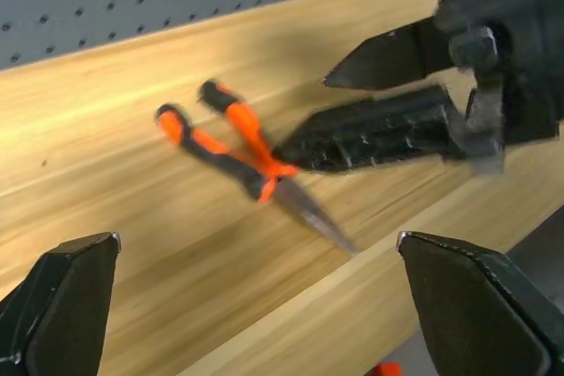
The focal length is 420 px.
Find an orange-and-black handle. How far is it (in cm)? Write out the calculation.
Location: (194, 141)
Edges: (158, 111), (270, 195)
Size in the image = √((270 - 158)² + (195 - 111)²) = 140 px
Actual size ≈ 9.6 cm
Distance = focal length × actual size / size in the image = 420 × 9.6 / 140 = 28.8 cm
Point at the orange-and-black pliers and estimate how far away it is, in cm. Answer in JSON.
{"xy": [265, 176], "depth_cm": 26.8}
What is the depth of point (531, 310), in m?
0.065
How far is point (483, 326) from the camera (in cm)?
7.3
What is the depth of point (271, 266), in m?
0.251
